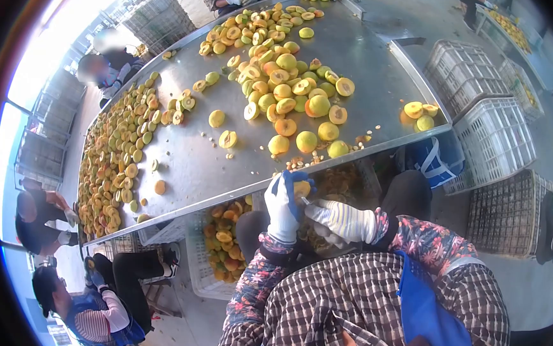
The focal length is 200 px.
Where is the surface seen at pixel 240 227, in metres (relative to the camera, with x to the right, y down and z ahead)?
(-0.095, 0.140, 0.485)

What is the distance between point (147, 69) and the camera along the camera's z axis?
1.00 metres

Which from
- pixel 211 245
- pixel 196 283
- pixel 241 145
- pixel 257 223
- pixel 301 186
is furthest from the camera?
pixel 211 245

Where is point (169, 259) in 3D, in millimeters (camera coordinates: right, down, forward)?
(-667, 512, 982)

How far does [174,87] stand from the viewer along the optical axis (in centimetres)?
84.9

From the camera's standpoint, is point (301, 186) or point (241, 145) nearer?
point (301, 186)

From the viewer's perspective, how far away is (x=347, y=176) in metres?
0.76

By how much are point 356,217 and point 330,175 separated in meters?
0.49

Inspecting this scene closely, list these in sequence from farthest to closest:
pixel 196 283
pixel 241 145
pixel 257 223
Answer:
pixel 196 283 > pixel 241 145 > pixel 257 223

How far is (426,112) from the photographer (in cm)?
46.4

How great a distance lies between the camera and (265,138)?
61.0cm

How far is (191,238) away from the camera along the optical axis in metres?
0.76

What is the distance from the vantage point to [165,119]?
2.473ft

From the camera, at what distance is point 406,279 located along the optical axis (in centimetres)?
19.2

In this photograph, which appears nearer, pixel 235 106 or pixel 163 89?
pixel 235 106

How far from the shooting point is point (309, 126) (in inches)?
23.86

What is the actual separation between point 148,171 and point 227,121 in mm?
424

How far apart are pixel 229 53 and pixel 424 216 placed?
1020mm

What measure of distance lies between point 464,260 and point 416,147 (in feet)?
1.94

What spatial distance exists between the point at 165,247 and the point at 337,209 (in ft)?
3.77

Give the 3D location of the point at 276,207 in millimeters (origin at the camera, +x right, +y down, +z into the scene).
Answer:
(0, 63, 361)

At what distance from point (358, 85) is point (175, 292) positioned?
1492 mm
